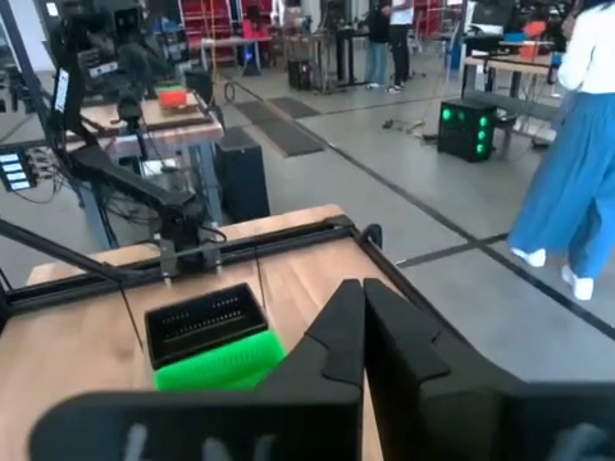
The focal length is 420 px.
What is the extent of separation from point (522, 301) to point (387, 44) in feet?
16.115

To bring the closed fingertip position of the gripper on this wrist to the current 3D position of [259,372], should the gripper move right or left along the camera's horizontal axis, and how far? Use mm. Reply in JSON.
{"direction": "left", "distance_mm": 79}

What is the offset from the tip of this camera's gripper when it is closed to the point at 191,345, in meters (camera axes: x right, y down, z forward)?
(-0.193, 0.158, 0.538)

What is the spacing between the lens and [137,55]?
2.141ft

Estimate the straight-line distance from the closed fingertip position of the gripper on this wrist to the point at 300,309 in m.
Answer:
0.679

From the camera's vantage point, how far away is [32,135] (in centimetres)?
211.9

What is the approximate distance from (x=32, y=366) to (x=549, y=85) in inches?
150.37

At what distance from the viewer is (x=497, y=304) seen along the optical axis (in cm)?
206.0

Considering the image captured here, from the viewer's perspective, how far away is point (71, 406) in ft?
0.115

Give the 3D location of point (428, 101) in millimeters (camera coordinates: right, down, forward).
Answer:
(1710, -1813, 5761)

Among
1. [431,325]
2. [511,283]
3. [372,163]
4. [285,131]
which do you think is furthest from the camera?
[285,131]

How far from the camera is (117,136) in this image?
1.879m

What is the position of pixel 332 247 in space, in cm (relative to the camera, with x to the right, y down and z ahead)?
(5.9, 4.0, 96.1)

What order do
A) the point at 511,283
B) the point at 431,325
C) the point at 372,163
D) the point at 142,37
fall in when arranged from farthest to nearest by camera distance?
1. the point at 372,163
2. the point at 511,283
3. the point at 142,37
4. the point at 431,325

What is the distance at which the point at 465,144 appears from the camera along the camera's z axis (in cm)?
387.9

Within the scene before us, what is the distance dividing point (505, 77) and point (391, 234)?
7.844 feet

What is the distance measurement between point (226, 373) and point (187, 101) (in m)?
2.265

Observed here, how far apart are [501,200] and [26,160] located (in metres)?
3.027

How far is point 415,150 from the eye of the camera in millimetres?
4218

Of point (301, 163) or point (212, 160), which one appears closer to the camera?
point (212, 160)

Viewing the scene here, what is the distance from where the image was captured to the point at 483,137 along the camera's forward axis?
148.09 inches

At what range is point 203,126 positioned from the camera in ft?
6.806

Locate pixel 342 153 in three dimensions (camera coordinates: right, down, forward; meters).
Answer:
(0.373, -0.809, 4.326)

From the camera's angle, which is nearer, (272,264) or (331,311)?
(331,311)

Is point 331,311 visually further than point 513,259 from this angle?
No

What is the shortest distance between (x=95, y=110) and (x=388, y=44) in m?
4.833

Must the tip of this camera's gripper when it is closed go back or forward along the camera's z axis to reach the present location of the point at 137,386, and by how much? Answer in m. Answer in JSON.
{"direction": "forward", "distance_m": 0.535}
